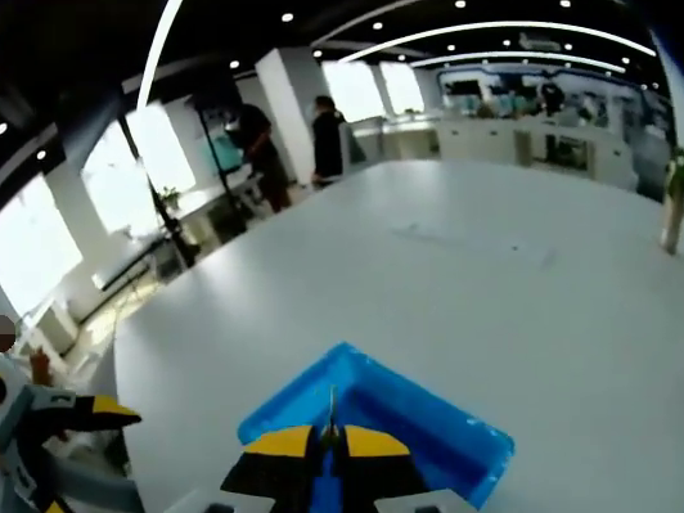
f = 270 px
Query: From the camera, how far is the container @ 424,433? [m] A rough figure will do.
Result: 0.18 m
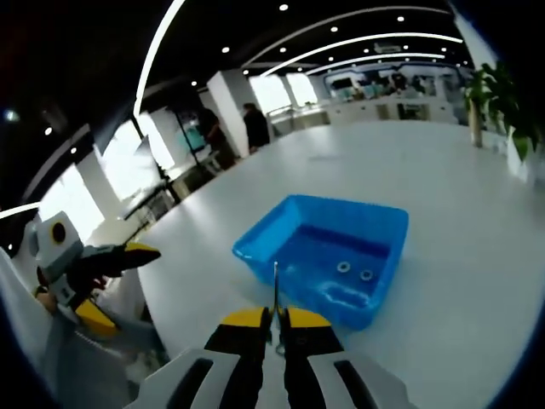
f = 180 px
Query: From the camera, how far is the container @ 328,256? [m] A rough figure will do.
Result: 0.21 m
